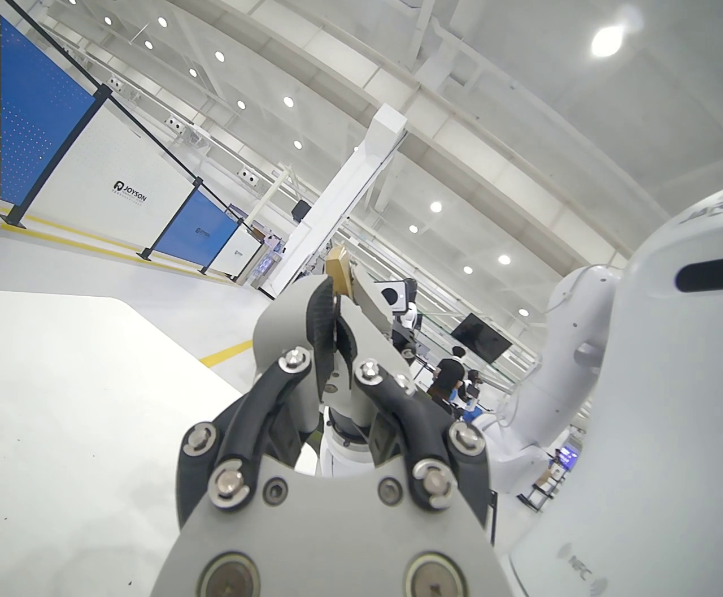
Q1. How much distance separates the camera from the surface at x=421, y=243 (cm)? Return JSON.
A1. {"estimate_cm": 570.5}

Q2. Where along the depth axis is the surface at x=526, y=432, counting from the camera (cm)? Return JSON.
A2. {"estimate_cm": 39.7}

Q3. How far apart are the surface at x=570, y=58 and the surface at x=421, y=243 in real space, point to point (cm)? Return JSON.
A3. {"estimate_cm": 371.3}

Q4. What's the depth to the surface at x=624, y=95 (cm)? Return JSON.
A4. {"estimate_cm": 208.5}

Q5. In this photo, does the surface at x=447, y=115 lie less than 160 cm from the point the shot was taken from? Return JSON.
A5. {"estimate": false}

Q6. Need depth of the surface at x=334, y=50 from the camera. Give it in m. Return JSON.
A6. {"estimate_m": 3.372}

